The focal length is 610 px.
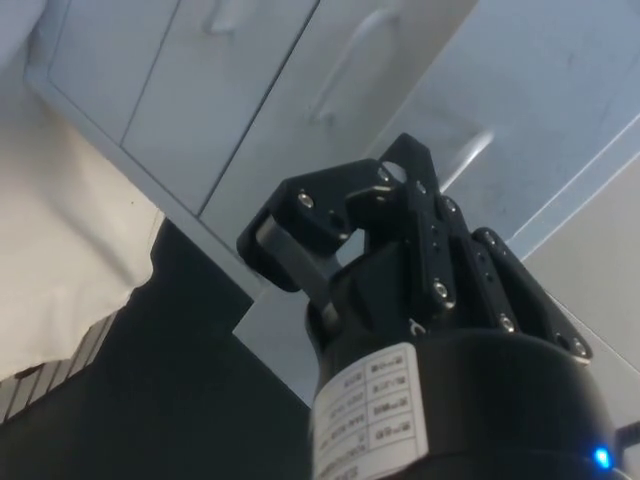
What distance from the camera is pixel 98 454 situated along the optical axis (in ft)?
3.351

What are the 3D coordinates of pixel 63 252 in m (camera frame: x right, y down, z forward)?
(-0.293, 0.002, 0.694)

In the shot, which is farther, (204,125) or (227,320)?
(227,320)

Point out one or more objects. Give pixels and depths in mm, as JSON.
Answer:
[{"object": "top handle", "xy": [470, 154], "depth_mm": 277}]

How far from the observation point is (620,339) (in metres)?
1.184

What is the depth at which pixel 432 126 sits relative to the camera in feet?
0.922

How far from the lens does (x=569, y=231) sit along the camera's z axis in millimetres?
1141

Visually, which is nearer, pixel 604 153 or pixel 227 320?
pixel 604 153

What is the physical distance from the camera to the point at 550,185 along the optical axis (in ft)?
0.896

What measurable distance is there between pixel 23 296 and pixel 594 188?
63.0 centimetres

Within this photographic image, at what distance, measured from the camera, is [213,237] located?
420 millimetres

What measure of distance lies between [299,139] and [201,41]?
8.4 centimetres

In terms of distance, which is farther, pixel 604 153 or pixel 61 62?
pixel 61 62

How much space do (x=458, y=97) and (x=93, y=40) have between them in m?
0.261

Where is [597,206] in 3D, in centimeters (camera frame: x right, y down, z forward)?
(48.5, -7.8, 108.0)

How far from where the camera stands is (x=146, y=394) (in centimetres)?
108.4

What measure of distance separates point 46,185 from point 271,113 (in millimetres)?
306

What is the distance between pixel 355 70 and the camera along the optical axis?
0.323 metres
